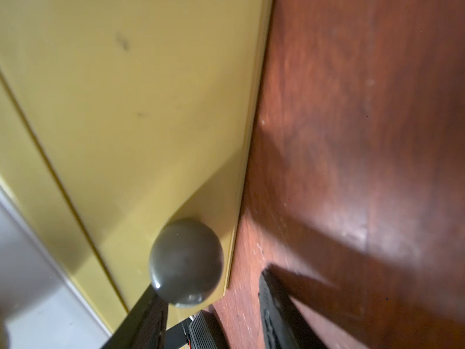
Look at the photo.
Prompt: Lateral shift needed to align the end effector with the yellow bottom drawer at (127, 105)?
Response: My estimate is 2.3 centimeters left.

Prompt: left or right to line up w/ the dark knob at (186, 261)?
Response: Confirmed: left.

